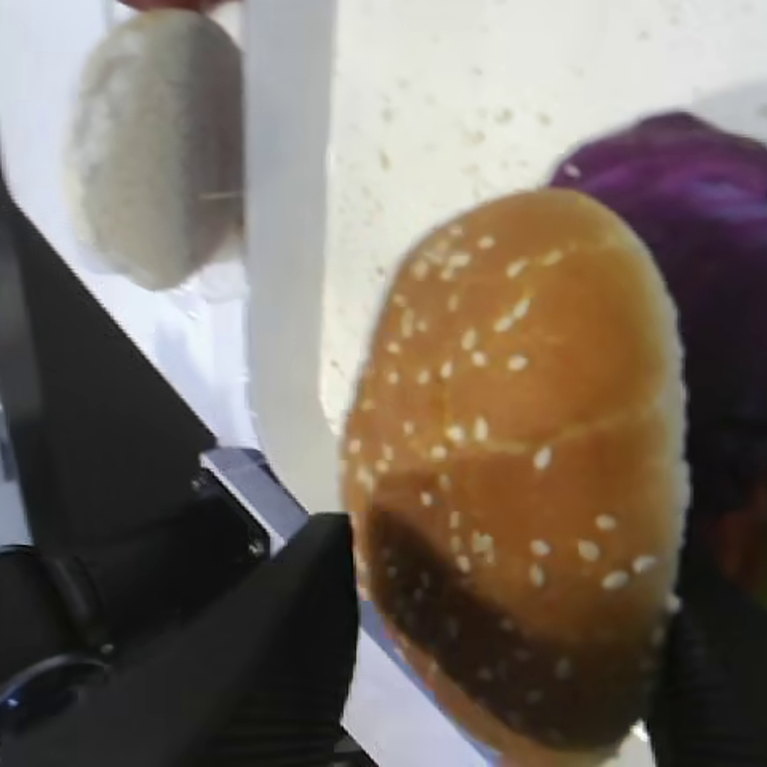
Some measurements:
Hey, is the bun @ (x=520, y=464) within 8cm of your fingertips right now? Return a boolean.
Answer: true
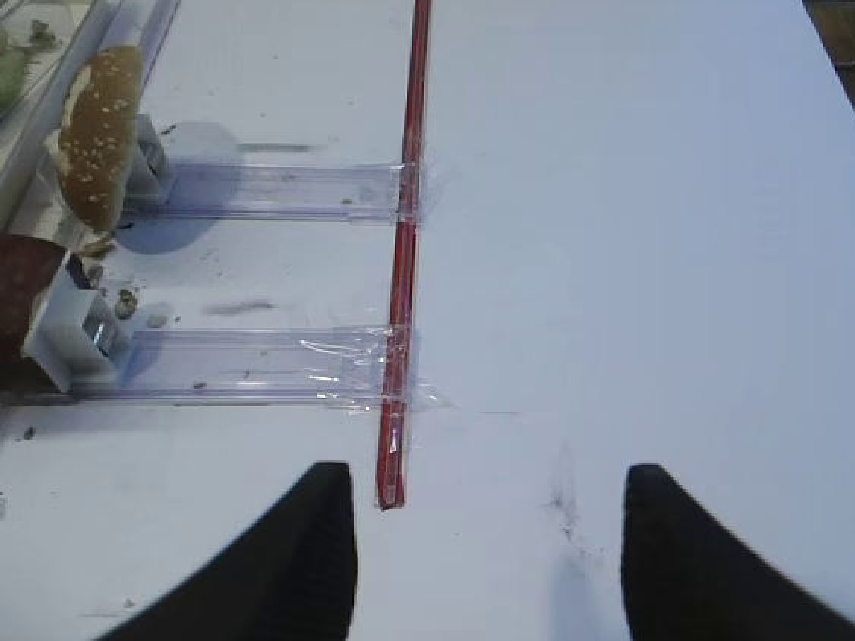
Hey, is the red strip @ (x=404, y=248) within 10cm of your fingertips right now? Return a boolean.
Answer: false
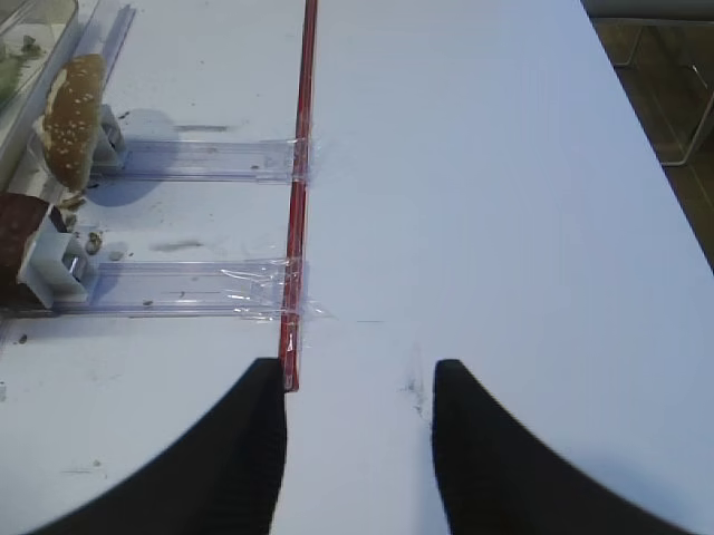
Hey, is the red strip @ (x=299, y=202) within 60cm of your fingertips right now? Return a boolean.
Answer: true
